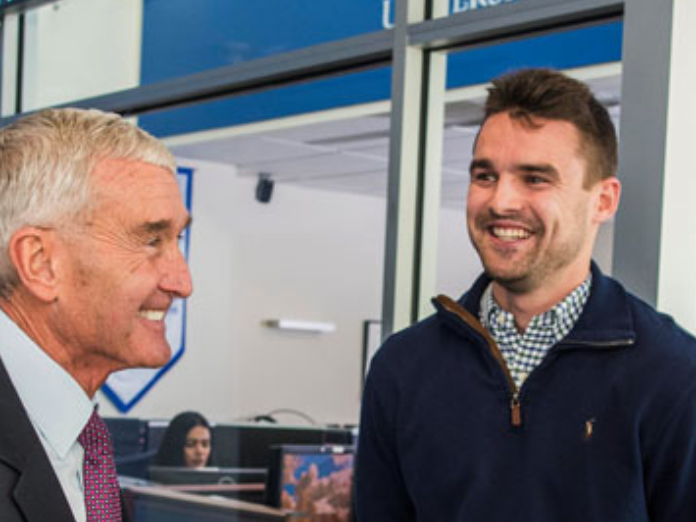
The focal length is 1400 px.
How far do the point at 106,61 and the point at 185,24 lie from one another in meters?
0.41

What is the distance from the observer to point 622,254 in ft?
8.09

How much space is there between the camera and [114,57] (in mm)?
3996

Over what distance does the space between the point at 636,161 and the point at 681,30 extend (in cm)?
24

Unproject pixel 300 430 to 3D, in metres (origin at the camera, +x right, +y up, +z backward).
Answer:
(-0.13, -0.47, -3.85)

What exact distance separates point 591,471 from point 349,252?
51.4 inches

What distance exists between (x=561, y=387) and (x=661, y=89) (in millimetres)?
610

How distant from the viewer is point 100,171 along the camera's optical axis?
148 cm

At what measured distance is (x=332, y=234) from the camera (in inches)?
131

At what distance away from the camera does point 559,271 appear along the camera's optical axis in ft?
7.13

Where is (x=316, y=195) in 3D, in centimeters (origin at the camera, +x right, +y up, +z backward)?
(-7, 16, -338)

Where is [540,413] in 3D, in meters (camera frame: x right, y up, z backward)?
(0.29, -0.23, -2.09)

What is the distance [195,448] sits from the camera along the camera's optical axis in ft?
13.2

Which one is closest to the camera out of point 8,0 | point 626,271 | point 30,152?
point 30,152

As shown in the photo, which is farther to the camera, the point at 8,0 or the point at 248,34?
the point at 8,0

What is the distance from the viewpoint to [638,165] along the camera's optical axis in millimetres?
2415

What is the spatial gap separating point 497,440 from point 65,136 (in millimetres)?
899

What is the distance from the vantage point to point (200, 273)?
12.4ft

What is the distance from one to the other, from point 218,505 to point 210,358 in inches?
16.8

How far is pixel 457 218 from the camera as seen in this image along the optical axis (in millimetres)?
2977

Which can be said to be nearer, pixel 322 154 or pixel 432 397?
pixel 432 397

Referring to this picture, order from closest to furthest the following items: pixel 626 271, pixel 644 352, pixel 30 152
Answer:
pixel 30 152 < pixel 644 352 < pixel 626 271

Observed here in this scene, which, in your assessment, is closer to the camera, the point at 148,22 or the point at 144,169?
the point at 144,169
